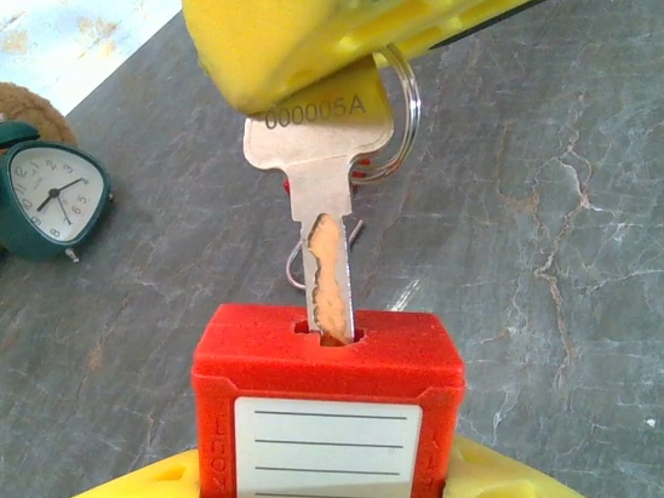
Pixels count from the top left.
The side of the gripper that the alarm clock is on is the left.
The alarm clock lies at roughly 35.9 centimetres from the camera.
To point right at the key, I need to shift 0.2 centimetres left and 6.2 centimetres up.
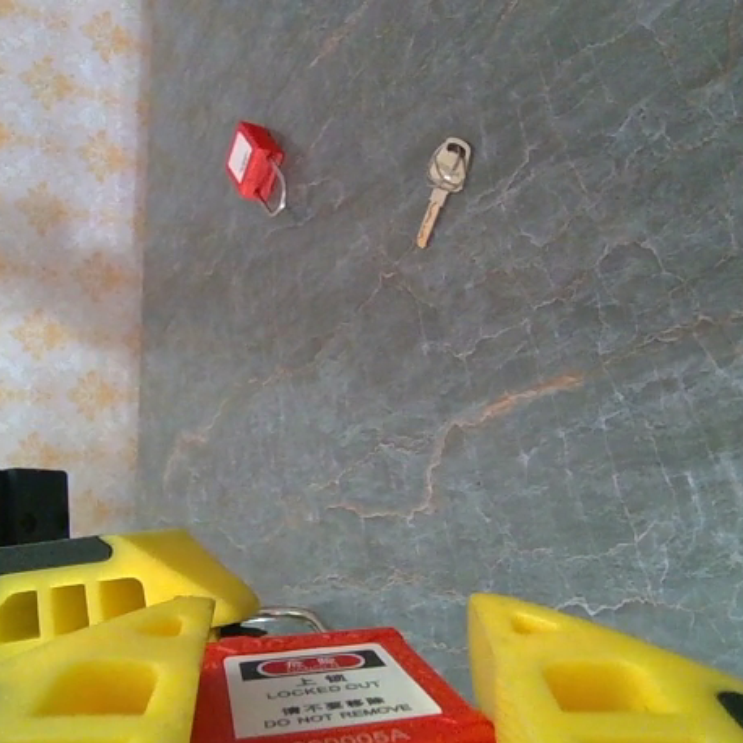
The side of the gripper that the red padlock is on is the left.
The red padlock lies at roughly 43.1 centimetres from the camera.
To point right at the small metal key, I need to shift 4.6 centimetres right and 3.4 centimetres up.
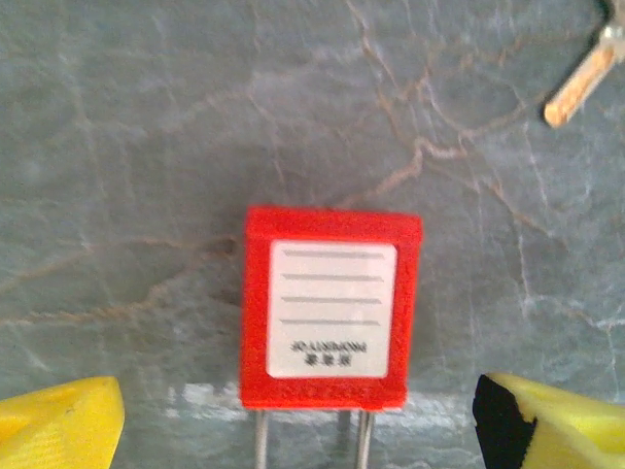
The side of the gripper that the key located at 608,54 is on is the right.
The key located at 608,54 lies at roughly 10.5 centimetres from the camera.
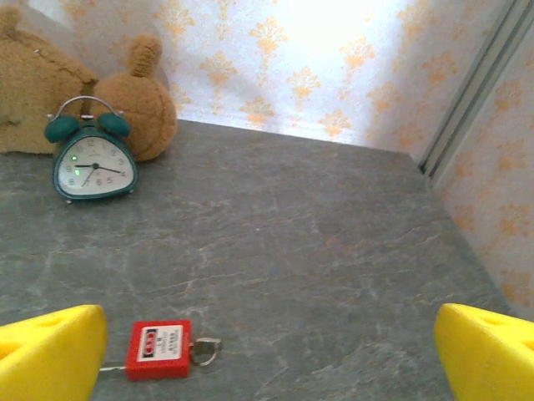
The side of the gripper that the small red-headed key is on is the left.
The small red-headed key lies at roughly 24.7 centimetres from the camera.
